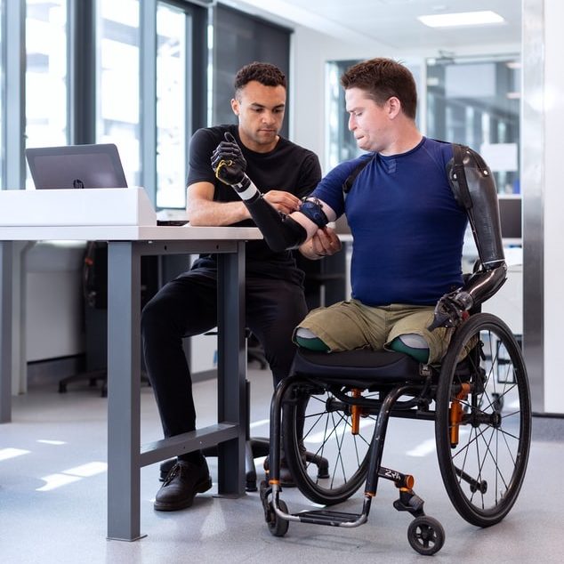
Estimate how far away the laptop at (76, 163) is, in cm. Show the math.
Opposite edges: (28, 168), (122, 165)
Physical size ≈ 24.3 cm
Size in the image = √((122 − 28)² + (168 − 165)²) = 94 px
Focal length ≈ 970 px
Distance from the camera = focal length × physical size / size in the image = 970 × 24.3 / 94 = 250.8 cm
